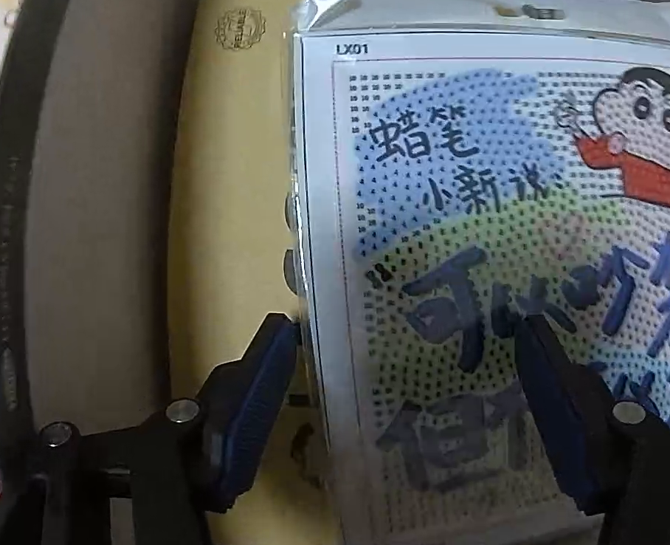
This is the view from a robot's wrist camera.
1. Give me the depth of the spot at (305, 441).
5.5 inches
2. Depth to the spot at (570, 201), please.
5.0 inches
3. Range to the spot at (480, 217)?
5.1 inches
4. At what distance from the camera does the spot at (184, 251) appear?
5.6 inches
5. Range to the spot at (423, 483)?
5.0 inches
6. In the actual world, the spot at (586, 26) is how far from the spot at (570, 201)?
2.7 inches
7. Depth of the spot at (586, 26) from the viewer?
5.1 inches
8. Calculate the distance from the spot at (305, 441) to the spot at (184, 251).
2.8 inches
